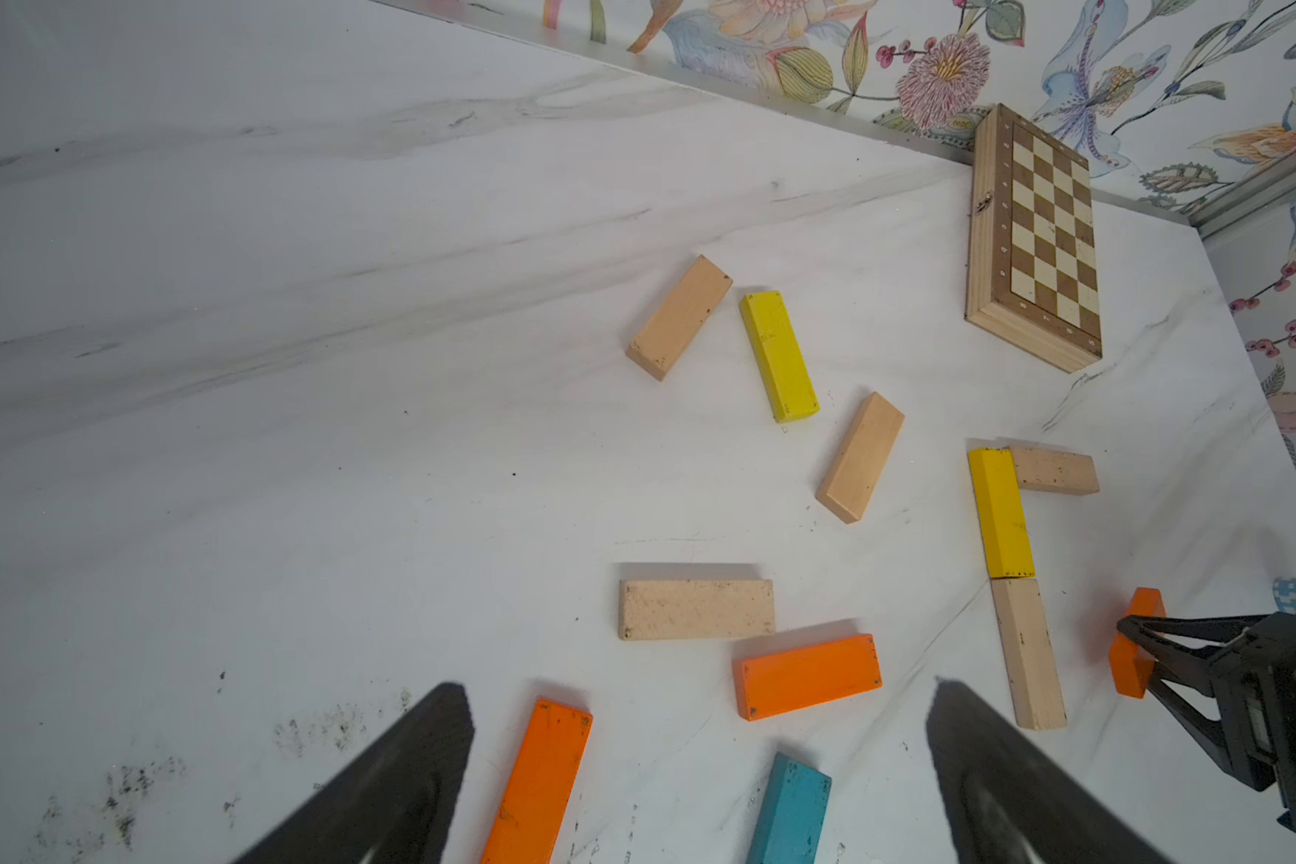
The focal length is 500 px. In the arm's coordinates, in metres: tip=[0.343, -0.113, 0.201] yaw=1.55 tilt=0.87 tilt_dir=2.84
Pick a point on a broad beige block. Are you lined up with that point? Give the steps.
Broad beige block: pixel (667, 607)
Where the gripper would land, going straight down: (591, 661)
Offset right in the picture ≈ 0.037 m
Offset up in the picture ≈ 0.026 m
Picture right, in the arm's axes = (cos(yaw), sin(yaw)) = (cos(1.55), sin(1.55)) = (0.021, 1.000)
Picture up, in the arm's axes = (-sin(yaw), cos(yaw)) = (-1.000, 0.021)
Move = offset right × picture right + offset up × picture up = 0.037 × (0.021, 1.000) + 0.026 × (-1.000, 0.021) = (-0.025, 0.038) m
Target = tip + move = (0.343, -0.113) + (-0.025, 0.038) = (0.318, -0.075) m
Distance to move = √((-0.025)² + 0.038²) = 0.045 m
Lined up (within 0.02 m)? 0.045 ≥ 0.02, so no
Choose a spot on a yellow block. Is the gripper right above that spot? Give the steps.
Yellow block: pixel (765, 312)
Where the gripper would land, going straight down: (591, 661)
Offset right in the picture ≈ 0.104 m
Offset up in the picture ≈ 0.210 m
Picture right, in the arm's axes = (cos(yaw), sin(yaw)) = (cos(1.55), sin(1.55)) = (0.021, 1.000)
Picture up, in the arm's axes = (-sin(yaw), cos(yaw)) = (-1.000, 0.021)
Move = offset right × picture right + offset up × picture up = 0.104 × (0.021, 1.000) + 0.210 × (-1.000, 0.021) = (-0.208, 0.108) m
Target = tip + move = (0.343, -0.113) + (-0.208, 0.108) = (0.135, -0.005) m
Distance to move = √((-0.208)² + 0.108²) = 0.234 m
Lined up (within 0.02 m)? 0.234 ≥ 0.02, so no
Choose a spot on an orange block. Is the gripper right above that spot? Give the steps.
Orange block: pixel (519, 851)
Where the gripper would land, going straight down: (591, 661)
Offset right in the picture ≈ -0.028 m
Offset up in the picture ≈ -0.071 m
Picture right, in the arm's axes = (cos(yaw), sin(yaw)) = (cos(1.55), sin(1.55)) = (0.021, 1.000)
Picture up, in the arm's axes = (-sin(yaw), cos(yaw)) = (-1.000, 0.021)
Move = offset right × picture right + offset up × picture up = -0.028 × (0.021, 1.000) + (-0.071) × (-1.000, 0.021) = (0.070, -0.029) m
Target = tip + move = (0.343, -0.113) + (0.070, -0.029) = (0.413, -0.142) m
Distance to move = √(0.070² + (-0.029)²) = 0.076 m
Lined up (within 0.02 m)? 0.076 ≥ 0.02, so no
